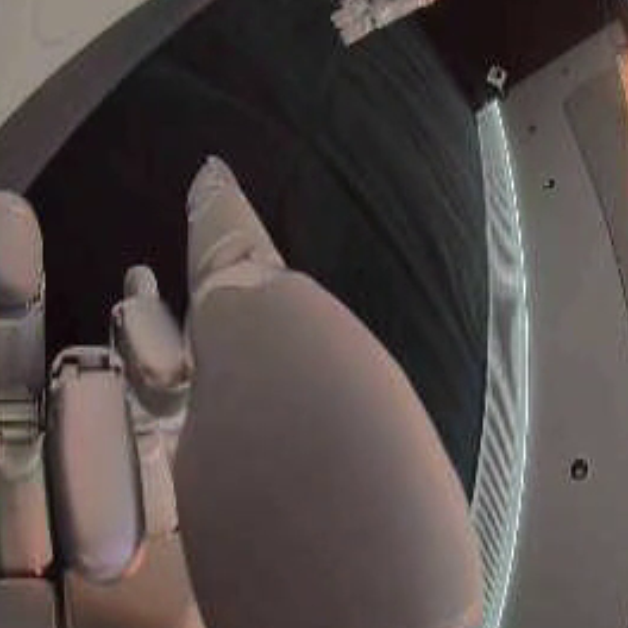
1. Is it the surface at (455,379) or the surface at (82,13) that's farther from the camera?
the surface at (455,379)
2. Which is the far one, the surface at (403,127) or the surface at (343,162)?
the surface at (403,127)
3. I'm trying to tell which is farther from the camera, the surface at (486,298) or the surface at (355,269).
the surface at (486,298)
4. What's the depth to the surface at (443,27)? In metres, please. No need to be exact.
about 2.2 m
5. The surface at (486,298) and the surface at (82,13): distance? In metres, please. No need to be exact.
about 2.2 m
